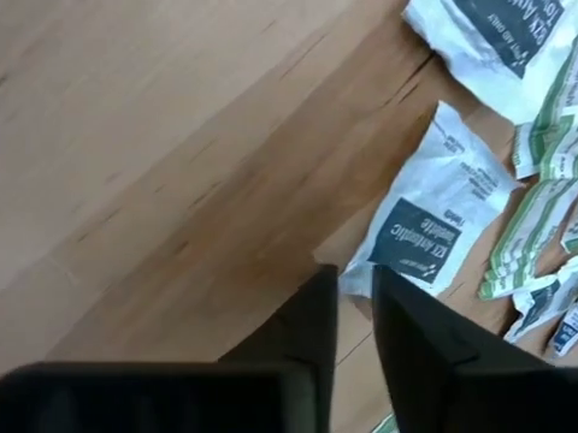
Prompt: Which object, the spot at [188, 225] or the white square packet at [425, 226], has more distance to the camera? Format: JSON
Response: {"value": "white square packet at [425, 226]"}

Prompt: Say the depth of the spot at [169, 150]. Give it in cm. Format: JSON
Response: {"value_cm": 7.0}

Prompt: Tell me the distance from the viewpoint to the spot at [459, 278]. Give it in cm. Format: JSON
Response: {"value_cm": 13.6}

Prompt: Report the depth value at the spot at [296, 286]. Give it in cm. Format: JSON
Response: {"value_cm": 10.1}

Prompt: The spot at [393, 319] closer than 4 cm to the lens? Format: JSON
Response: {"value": false}

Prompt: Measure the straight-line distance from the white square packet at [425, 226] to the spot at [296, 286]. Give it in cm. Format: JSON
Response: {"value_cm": 4.1}

